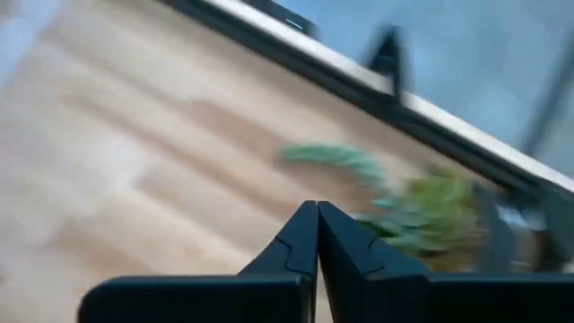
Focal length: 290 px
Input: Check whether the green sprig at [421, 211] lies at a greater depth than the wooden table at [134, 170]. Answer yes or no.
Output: no
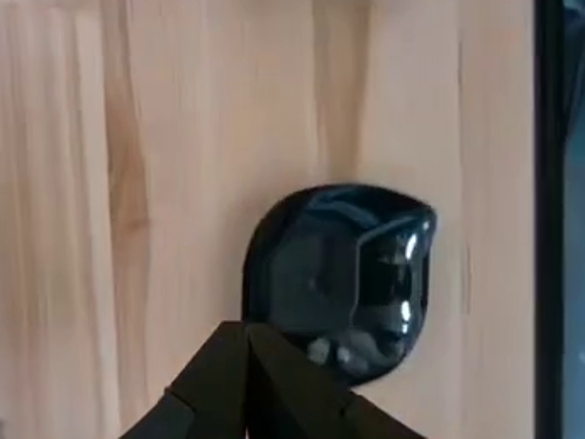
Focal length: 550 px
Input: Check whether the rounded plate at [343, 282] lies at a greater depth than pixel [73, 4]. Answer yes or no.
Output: yes
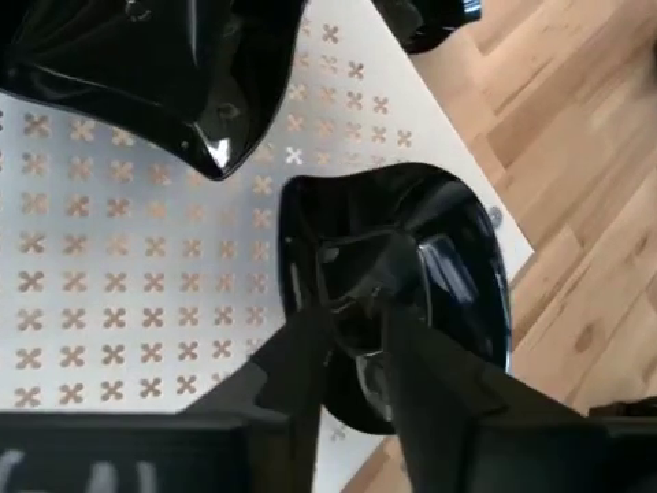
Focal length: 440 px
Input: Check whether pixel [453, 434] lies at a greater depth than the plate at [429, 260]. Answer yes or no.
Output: no
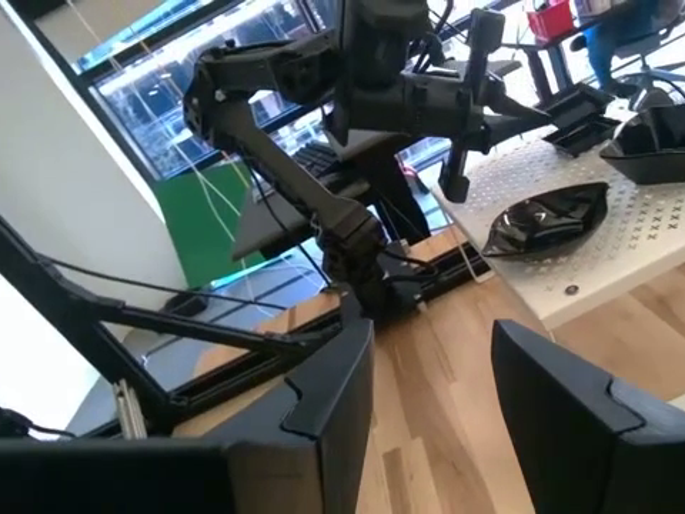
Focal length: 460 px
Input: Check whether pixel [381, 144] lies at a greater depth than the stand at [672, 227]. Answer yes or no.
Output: yes
